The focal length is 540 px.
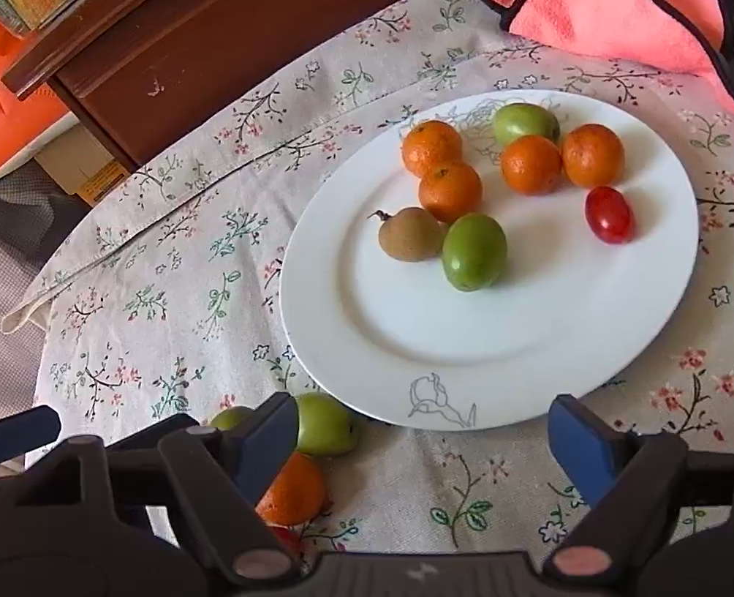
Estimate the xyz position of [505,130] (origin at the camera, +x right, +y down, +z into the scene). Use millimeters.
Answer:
(71, -87, 266)

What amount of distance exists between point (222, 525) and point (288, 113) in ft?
1.18

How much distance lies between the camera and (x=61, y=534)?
0.06 meters

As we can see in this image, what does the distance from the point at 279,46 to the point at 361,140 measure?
114mm

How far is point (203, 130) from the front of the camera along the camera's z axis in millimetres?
392

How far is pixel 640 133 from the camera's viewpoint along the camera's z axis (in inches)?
9.38

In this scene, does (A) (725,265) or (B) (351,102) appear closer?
(A) (725,265)

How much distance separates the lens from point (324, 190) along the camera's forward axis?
1.024 feet

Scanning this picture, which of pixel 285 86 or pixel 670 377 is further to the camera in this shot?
pixel 285 86

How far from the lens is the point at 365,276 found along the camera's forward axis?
0.895 ft

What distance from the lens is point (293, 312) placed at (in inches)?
10.42

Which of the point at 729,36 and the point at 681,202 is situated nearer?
the point at 681,202

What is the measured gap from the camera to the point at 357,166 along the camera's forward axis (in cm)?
31.4

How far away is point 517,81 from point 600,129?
0.12 meters

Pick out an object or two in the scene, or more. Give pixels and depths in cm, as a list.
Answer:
- white plate [502,340]: 21.9 cm
- red tomato [608,213]: 21.1 cm
- brown fruit [409,234]: 25.2 cm

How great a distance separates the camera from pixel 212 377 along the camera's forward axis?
11.53 inches

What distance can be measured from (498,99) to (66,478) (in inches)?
11.49

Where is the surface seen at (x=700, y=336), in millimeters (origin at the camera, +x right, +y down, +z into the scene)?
(128, 16, 183)
